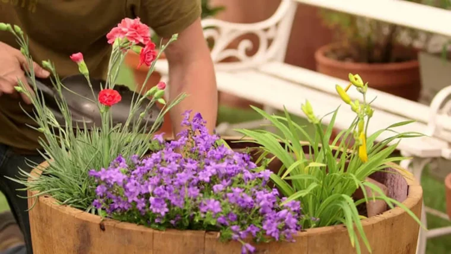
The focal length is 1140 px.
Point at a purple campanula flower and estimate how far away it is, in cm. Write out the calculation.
Position in the image: (196, 189)
Endpoints: (89, 171), (299, 207)
Size in the image = √((299 - 89)² + (207 - 171)²) = 213 px
True size ≈ 28.0 cm
Distance from the camera = focal length × true size / size in the image = 1140 × 28.0 / 213 = 149.9 cm
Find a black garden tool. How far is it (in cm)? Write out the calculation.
Position in the image: (91, 108)
Endpoints: (28, 81), (162, 117)
Size in the image = √((162 - 28)² + (117 - 81)²) = 139 px
True size ≈ 22.0 cm
Distance from the camera = focal length × true size / size in the image = 1140 × 22.0 / 139 = 180.4 cm
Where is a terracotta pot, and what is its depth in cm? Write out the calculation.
Position in the image: (375, 73)
Endpoints: (315, 59), (420, 84)
Size in the image = √((420 - 315)² + (84 - 59)²) = 108 px
True size ≈ 33.2 cm
Distance from the camera = focal length × true size / size in the image = 1140 × 33.2 / 108 = 350.4 cm
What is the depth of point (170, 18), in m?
2.045
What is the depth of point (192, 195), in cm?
146.8
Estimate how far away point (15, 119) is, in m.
2.075
